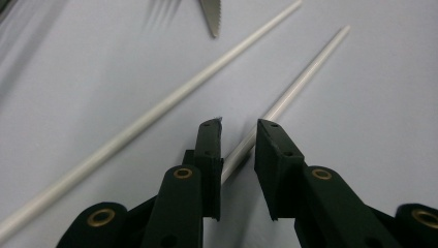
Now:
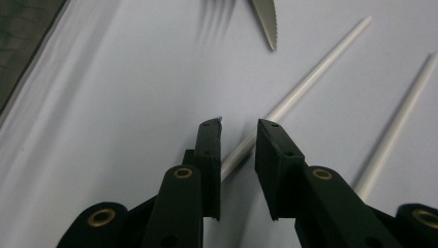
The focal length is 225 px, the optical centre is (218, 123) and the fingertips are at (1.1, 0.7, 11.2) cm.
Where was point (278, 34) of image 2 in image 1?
[221, 22]
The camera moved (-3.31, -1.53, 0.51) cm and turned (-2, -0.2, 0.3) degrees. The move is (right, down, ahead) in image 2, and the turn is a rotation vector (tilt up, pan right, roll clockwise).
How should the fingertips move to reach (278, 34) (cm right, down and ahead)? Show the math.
In image 1: (221, 22)
Lens distortion: small
Without the rotation = (221, 22) rotated by (2, 0.2, -0.3) degrees = (221, 12)
Shift in x = 221 - 278 = -57 px
Pixels from centre = 221 - 218 = 3 px
Depth = (focal length · move right - pixels from centre · move ahead) / shift = (225 · (-3.31) - 3 · 0.51) / (-57) = (-744.75 - 1.53) / (-57) = -746.28 / (-57) = 13.1 cm
Right of the camera = (x - centre x) · depth / focal length = (278 - 218) · 13.1 / 225 = 3.5 cm
Down from the camera = (y - centre y) · depth / focal length = (34 - 123) · 13.1 / 225 = -5.2 cm
From the fingertips = (right, down, depth) - fingertips = (3.5, -5.2, 13.1) - (1.1, 0.7, 11.2) = (2.4, -5.9, 1.9) cm
Between the fingers? no
